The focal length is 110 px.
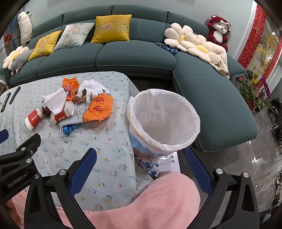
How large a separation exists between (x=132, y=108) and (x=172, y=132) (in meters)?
0.266

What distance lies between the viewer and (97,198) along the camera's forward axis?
0.203 m

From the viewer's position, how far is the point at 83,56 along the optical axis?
0.730m

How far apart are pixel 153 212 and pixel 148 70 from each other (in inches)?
36.74

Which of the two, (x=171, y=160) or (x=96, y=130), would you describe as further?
(x=171, y=160)

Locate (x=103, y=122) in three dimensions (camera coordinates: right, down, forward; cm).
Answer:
(-12.0, 1.3, 33.6)

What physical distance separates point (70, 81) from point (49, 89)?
0.461 ft

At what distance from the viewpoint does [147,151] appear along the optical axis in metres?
0.310

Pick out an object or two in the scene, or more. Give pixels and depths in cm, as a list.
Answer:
- lined bin [163, 121]: 52.7 cm

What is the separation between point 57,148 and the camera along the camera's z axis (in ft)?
0.835

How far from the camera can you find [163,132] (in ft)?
1.761

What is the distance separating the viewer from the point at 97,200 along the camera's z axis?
20.0 centimetres

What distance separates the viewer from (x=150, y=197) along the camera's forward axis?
0.197m

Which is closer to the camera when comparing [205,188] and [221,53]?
[205,188]

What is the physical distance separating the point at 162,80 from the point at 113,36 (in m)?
0.749

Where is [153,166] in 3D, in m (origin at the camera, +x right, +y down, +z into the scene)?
(0.057, 0.236, 0.499)

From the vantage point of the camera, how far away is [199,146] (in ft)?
1.681

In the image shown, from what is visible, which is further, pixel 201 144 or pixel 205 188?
pixel 201 144
